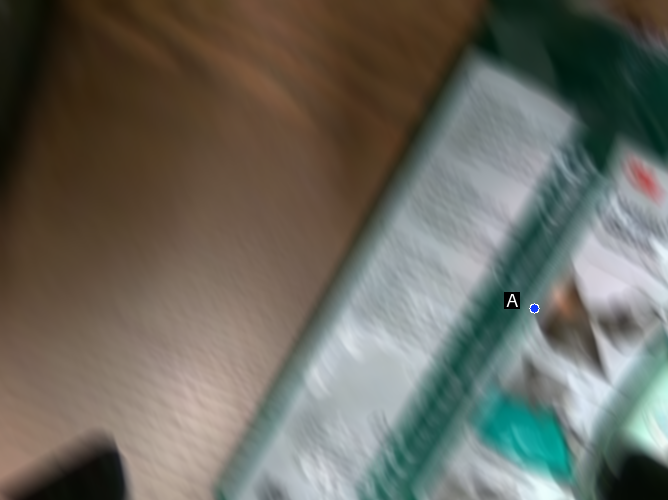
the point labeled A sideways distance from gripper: 7.0 centimeters to the right
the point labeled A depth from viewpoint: 22.9 centimeters
